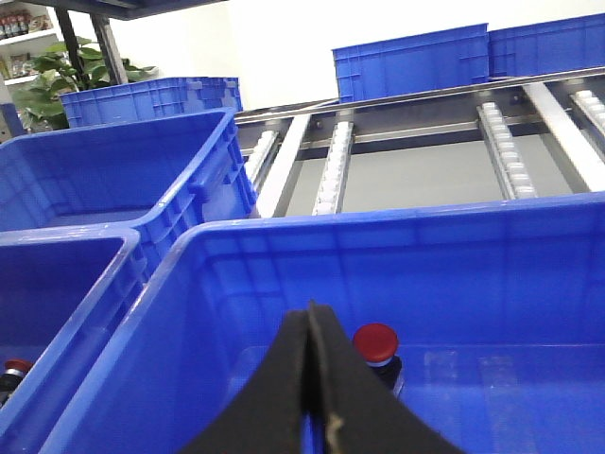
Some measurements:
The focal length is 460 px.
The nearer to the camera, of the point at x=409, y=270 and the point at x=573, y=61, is the point at x=409, y=270.
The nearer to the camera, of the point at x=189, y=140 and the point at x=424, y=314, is the point at x=424, y=314.
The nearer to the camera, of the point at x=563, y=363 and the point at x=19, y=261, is the point at x=563, y=363.
